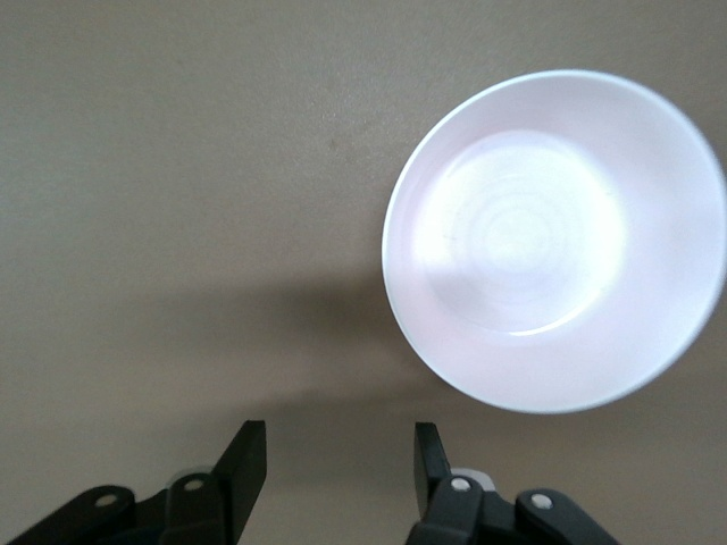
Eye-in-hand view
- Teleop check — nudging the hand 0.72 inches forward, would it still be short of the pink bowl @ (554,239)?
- Yep.
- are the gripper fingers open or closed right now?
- Open, with a gap between them
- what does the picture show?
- A shiny white bowl sits on a plain grey-beige surface, with a robot's black gripper fingers reaching in from the bottom edge.
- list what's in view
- A pale round bowl, a plain grey-beige surface and two black gripper fingers.
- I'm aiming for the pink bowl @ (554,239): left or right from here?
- Right.
